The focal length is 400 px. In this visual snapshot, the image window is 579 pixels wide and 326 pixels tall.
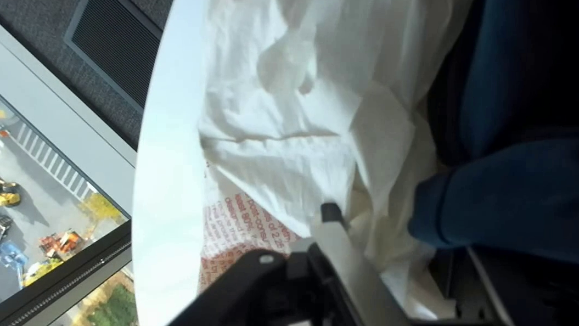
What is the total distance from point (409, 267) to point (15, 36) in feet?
4.928

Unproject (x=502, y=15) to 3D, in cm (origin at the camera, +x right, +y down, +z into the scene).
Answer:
(6.8, -4.7, 12.6)

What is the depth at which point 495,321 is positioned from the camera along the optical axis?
8.8 centimetres

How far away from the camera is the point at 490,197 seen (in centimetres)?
11.0

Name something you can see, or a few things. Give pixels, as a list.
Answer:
- navy cloth [531, 194]

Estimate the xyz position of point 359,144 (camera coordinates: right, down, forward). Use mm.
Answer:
(24, -6, 137)

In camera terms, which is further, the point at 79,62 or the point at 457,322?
the point at 79,62

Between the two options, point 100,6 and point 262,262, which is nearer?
point 262,262

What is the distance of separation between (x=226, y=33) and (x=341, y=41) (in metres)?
0.048

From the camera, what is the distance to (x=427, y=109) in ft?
0.487

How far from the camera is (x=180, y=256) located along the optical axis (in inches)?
11.25

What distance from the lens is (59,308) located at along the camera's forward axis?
3.042 ft

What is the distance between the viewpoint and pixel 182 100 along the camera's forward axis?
0.243 m

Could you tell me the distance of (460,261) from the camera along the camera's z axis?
120mm

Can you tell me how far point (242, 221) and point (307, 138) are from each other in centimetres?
7.0

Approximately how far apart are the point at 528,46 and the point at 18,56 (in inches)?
59.11

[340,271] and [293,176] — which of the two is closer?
[340,271]

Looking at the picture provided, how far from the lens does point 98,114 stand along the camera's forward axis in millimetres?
1279
